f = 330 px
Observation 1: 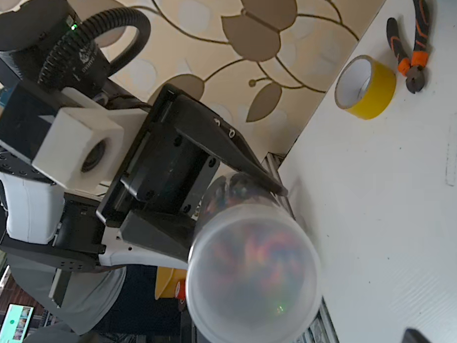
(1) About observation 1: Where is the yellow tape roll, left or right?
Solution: right
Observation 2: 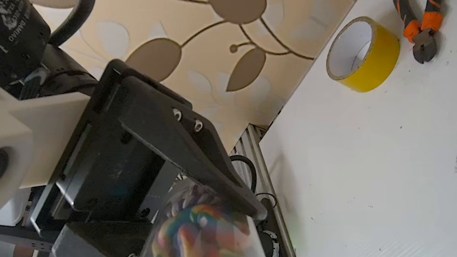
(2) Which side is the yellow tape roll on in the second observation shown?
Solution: right
